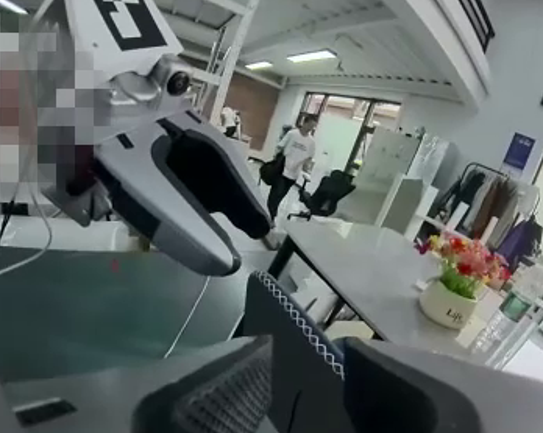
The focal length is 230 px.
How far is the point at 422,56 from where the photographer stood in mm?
2546

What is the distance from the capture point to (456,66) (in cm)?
190.8

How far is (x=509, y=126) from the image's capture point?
2.121 metres

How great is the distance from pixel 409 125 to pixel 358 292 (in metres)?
4.169

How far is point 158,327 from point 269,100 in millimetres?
5389

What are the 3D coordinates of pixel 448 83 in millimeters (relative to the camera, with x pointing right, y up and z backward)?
(2771, 2197, -2850)

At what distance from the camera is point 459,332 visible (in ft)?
1.275

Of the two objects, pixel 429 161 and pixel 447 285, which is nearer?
pixel 447 285

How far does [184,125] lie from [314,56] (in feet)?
13.346

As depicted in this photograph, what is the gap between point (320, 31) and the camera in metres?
2.716

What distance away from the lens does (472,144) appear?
2.593m

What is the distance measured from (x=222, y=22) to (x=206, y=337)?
2.000 m

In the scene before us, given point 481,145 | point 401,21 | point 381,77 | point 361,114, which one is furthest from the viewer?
point 361,114

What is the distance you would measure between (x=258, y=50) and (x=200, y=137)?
522.0 cm

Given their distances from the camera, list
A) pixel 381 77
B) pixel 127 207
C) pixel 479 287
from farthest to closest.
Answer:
1. pixel 381 77
2. pixel 479 287
3. pixel 127 207

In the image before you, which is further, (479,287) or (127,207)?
(479,287)

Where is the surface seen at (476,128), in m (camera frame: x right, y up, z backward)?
(2.920, 1.319, -2.532)

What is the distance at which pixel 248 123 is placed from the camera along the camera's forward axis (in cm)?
535.5

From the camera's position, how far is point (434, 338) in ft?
1.186

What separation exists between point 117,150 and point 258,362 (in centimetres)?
12.5

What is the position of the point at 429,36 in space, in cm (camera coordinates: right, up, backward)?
(147.7, 179.2, -164.8)

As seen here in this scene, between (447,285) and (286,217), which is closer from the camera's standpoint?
(447,285)

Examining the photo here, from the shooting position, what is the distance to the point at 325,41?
10.559 ft
